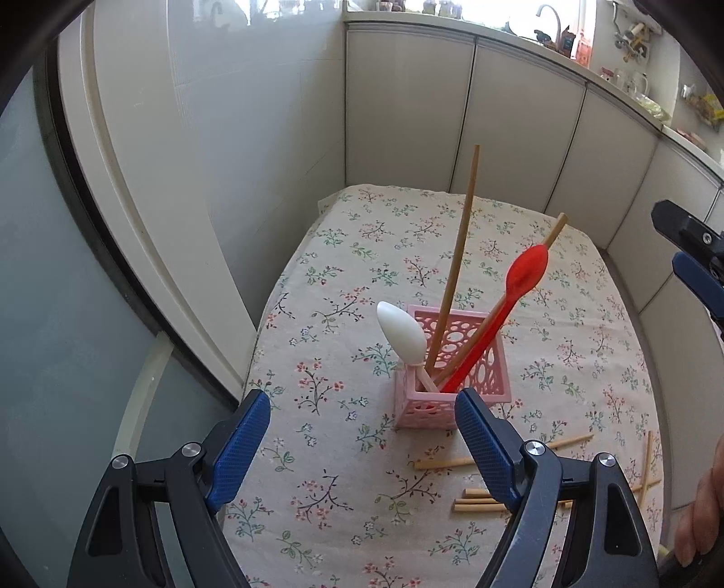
Operator: Say how much deeper the point at (442, 249) sits than the point at (199, 123). Answer in a sentence.
Robot: Relative to the point at (199, 123), the point at (442, 249) is further back by 17.9 cm.
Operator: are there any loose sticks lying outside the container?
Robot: yes, several wooden sticks are lying on the table near it.
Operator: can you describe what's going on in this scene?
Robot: a table with a flowery cloth has a pink basket on it holding a red spoon, a white spoon and a couple of wooden sticks, with more sticks lying nearby. gripper jaws with blue pads reach in from the edges, and a bit of someone's hand shows on the right. behind the table are pale cabinets and a counter with a tap by a window.
Operator: Is the red spoon seen at (521, 290) more than 10 cm from where the picture was taken?
Robot: Yes.
Operator: In this picture, how far from the camera is the white spoon seen at (403, 335)? Answer in a sentence.
Robot: The white spoon seen at (403, 335) is at a depth of 17.2 cm.
Operator: Depth reading at the point at (460, 353)? Answer in a sentence.
Robot: The estimated depth of the point at (460, 353) from the camera is 22.2 cm.
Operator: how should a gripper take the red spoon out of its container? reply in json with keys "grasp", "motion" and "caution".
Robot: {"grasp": "pinch the exposed upper part of the red spoon", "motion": "pull it up along the direction it leans until it clears the rim", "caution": "avoid catching the wooden stick beside it or tipping the basket"}
